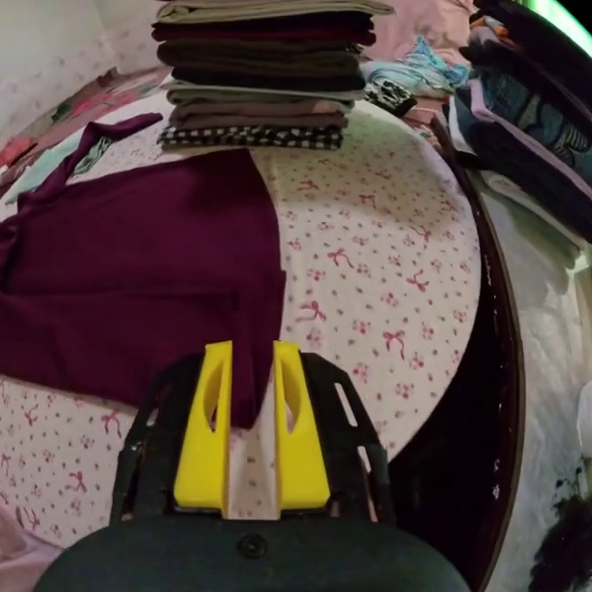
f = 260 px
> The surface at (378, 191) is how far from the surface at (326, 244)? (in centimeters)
It comes to 15.1 centimeters.
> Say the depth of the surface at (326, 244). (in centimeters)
Roughly 31.8 centimeters from the viewpoint.
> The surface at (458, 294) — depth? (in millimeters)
The camera is 296 millimeters from the surface at (458, 294).
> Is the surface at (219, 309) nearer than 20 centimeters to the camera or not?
no
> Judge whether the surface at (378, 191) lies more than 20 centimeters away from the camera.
yes
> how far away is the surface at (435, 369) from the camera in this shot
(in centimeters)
That's 24.2 centimeters.
